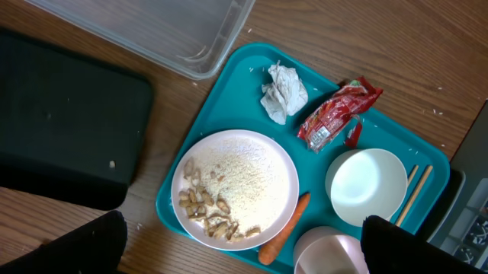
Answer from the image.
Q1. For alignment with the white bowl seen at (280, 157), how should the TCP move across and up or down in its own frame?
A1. 52 mm right / 114 mm down

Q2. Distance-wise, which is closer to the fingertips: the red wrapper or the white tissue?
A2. the white tissue

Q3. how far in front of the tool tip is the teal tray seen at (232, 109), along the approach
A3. about 269 mm

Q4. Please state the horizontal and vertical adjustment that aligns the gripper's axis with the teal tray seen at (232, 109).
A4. 17 mm left / 50 mm down

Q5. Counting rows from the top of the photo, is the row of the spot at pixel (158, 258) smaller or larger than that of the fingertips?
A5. larger

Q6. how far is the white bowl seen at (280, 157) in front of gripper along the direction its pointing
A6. about 245 mm

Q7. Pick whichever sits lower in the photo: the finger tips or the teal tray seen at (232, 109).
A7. the finger tips

